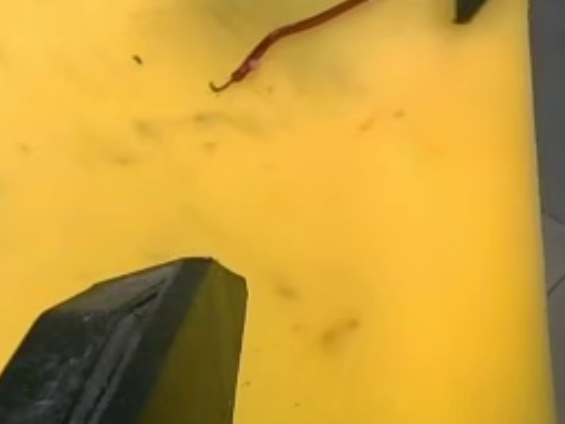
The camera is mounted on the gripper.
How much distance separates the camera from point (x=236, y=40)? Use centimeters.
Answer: roughly 26 cm
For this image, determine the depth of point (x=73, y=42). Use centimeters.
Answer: roughly 26 cm
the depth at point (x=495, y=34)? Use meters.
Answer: roughly 0.25 m
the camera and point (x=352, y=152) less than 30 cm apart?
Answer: yep
